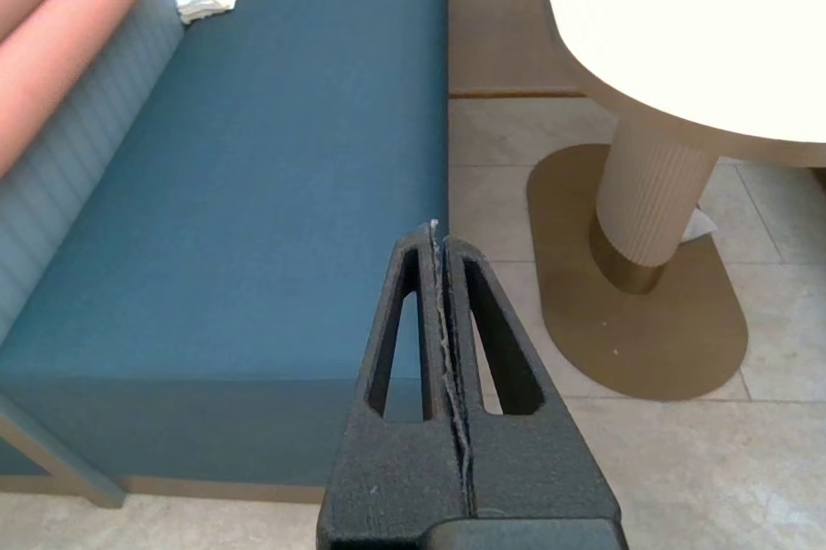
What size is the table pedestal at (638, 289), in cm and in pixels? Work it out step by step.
Physical span ≈ 46.4 cm
Opposite edges: (613, 144), (658, 399)
Span in the image = √((658 − 613)² + (399 − 144)²) = 259 px
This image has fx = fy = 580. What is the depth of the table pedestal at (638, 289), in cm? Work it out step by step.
Distance from the camera = focal length × physical span ÷ span in the image = 580 × 46.4 ÷ 259 = 103.9 cm
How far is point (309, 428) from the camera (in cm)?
66.9
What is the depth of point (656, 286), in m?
1.158
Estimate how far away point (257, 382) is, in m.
0.593
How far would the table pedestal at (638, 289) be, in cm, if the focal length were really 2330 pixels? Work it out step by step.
Distance from the camera = focal length × physical span ÷ span in the image = 2330 × 46.4 ÷ 259 = 417.4 cm
